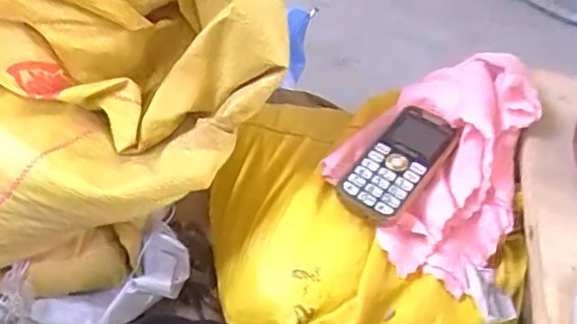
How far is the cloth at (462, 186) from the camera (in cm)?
50.4
